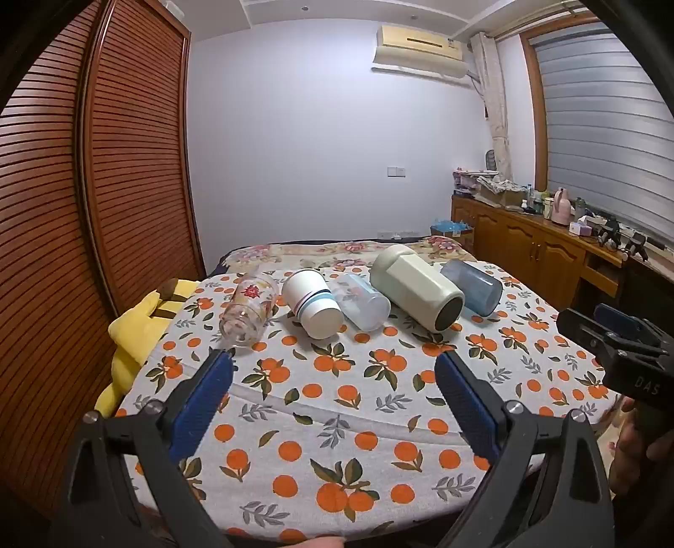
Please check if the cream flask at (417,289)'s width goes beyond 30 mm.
yes

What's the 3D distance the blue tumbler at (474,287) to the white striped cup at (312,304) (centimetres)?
24.5

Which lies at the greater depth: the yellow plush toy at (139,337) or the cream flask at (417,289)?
yellow plush toy

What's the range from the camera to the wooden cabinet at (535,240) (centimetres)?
124.6

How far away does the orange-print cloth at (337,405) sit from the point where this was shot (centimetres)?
23.6

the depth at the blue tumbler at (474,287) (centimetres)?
35.6

